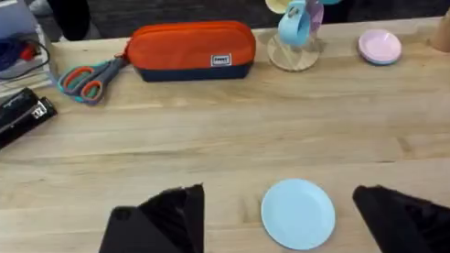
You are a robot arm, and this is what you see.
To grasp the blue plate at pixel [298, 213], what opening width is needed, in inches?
4.6 in
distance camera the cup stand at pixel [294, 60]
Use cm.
64.6 cm
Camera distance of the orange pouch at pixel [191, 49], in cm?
59.1 cm
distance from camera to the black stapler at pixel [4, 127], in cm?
58.7 cm
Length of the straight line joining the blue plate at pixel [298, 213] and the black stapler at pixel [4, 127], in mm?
525 mm
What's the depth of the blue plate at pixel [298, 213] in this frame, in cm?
52.8 cm
